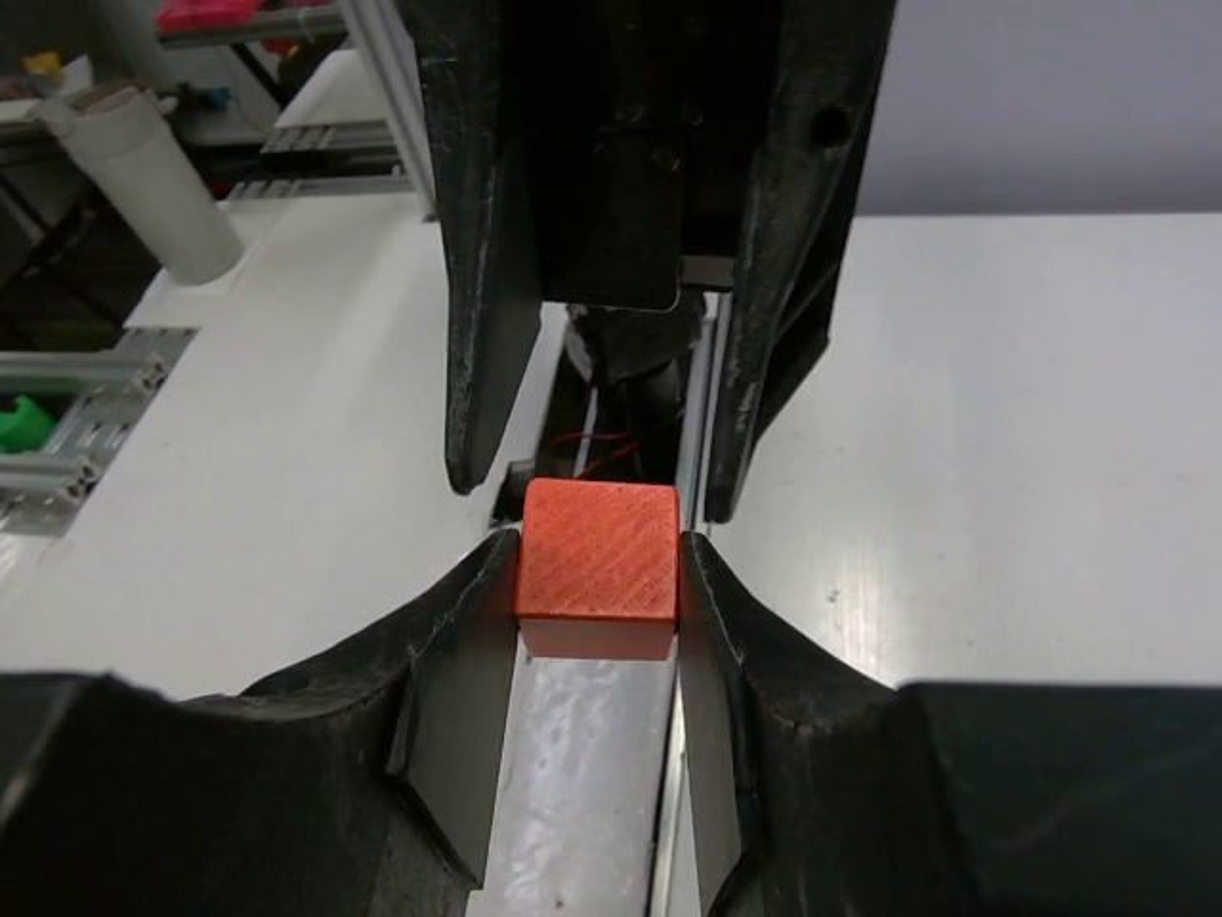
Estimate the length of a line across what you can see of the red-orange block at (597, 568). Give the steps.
True size ≈ 3.6 cm
Endpoints: (593, 659), (602, 481)
Size in pixels = sqrt((602 - 593)^2 + (659 - 481)^2) = 178 px
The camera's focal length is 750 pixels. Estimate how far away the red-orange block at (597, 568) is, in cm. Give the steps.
Distance = focal length * true size / size in pixels = 750 * 3.6 / 178 = 15.2 cm
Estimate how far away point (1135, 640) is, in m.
0.44
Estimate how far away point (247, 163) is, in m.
0.94
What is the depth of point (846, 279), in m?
0.65
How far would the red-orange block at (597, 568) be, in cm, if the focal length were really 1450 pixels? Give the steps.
Distance = focal length * true size / size in pixels = 1450 * 3.6 / 178 = 29.3 cm
